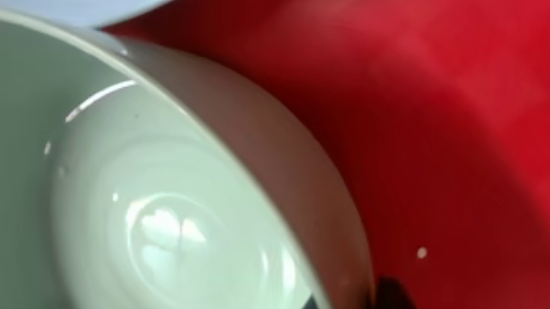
Input: What's the z-distance of the spot at <521, 278> from the camera? In mm, please. Digits only.
Output: 103
Input: between the spot at <89, 131> and the spot at <302, 66> which is further from camera
Output: spot at <89, 131>
Input: Length of the straight line joining the spot at <521, 278> and the spot at <436, 67>? In mm, please. Digits only.
Output: 46
Input: Find the distance between the spot at <400, 118> and the camera. In mm, please. Digits only.
Output: 105
Input: Judging from the image, how far is the spot at <347, 123> from the spot at <400, 118>? In mm, please. Digits only.
Output: 11
Input: I'm wondering how far the spot at <311, 48> is from the spot at <302, 66>. In mm, please. Digits only.
Output: 4
Input: Tell me the distance between the camera and the spot at <436, 67>. In mm, please. Digits only.
Output: 99
Input: is the camera less than 50 millimetres away from the spot at <311, 48>
Output: No
